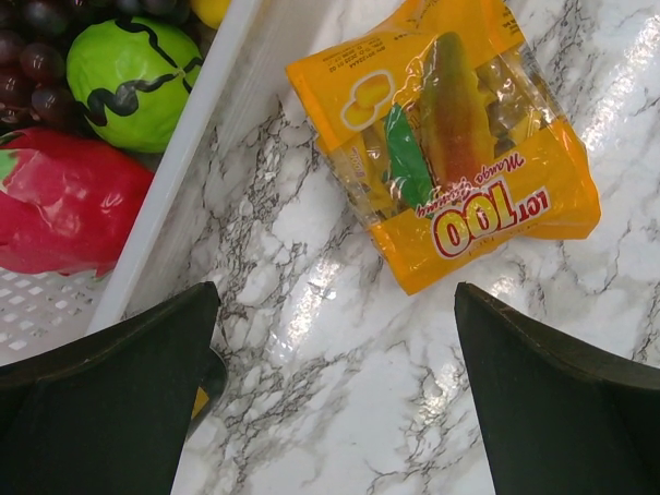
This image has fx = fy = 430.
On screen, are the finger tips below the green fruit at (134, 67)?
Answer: Yes.
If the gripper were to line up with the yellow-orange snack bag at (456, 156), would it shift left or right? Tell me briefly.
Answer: Right, judging by the image.
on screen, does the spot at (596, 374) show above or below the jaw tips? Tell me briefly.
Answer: In the image, the spot at (596, 374) is below the jaw tips.
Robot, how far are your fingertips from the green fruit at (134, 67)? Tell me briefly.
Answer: 177 millimetres from the fingertips.
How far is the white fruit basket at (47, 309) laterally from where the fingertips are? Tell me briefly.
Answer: Approximately 195 millimetres to the left.
